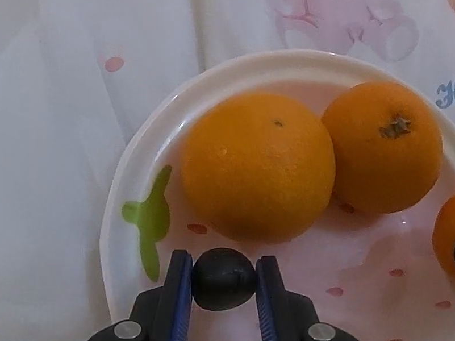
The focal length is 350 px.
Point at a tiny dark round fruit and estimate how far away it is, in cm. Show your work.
Position in the image: (223, 278)
Edge pixels: (224, 248), (224, 310)
Apparent size = 310 − 248 = 62 px
Real size ≈ 2.1 cm
Depth = focal length × real size ÷ apparent size = 350 × 2.1 ÷ 62 = 11.9 cm
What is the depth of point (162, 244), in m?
0.148
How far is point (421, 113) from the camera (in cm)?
13.5
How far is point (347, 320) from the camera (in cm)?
15.0
